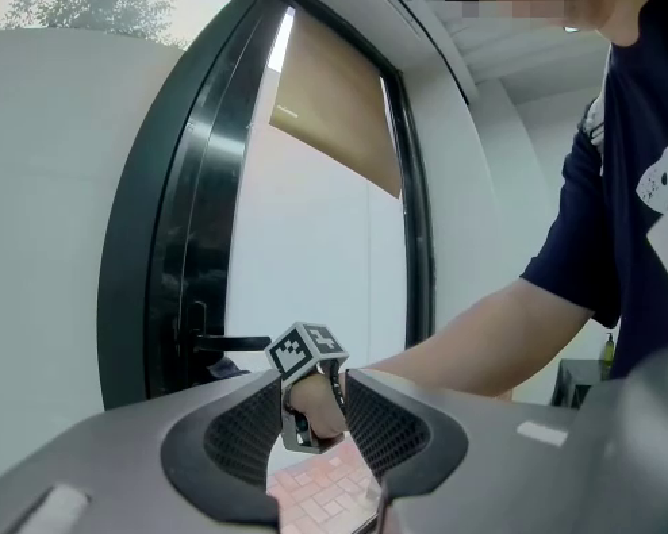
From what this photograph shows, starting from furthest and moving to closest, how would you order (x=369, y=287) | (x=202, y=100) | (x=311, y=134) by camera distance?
(x=369, y=287), (x=311, y=134), (x=202, y=100)

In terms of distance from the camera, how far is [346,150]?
1.899 ft

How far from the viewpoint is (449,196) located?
831 millimetres

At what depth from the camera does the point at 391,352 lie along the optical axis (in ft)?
2.23

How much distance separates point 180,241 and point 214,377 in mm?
233

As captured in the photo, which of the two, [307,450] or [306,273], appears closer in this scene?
[307,450]

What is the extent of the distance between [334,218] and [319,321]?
10.60 inches

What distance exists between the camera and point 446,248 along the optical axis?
827mm

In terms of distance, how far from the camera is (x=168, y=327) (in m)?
0.23

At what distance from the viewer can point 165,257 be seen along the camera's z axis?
23.4 centimetres

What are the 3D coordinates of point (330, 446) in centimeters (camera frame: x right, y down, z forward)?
(0.2, 22.2, 20.1)

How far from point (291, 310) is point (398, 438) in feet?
1.23

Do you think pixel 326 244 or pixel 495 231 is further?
pixel 495 231

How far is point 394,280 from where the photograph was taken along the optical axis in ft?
2.35

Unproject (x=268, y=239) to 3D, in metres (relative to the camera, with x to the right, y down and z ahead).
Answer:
(-0.133, -0.057, 0.401)

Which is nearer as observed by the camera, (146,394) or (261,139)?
(146,394)

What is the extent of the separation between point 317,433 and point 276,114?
2.067 feet

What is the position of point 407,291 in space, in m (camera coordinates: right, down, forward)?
(0.289, 0.093, 0.782)

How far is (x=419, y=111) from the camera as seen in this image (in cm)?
91.4

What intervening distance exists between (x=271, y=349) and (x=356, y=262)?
0.38 meters

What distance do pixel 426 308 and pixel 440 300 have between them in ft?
0.24

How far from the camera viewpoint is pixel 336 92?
57.5 centimetres

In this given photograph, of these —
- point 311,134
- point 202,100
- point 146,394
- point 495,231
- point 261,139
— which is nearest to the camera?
point 146,394
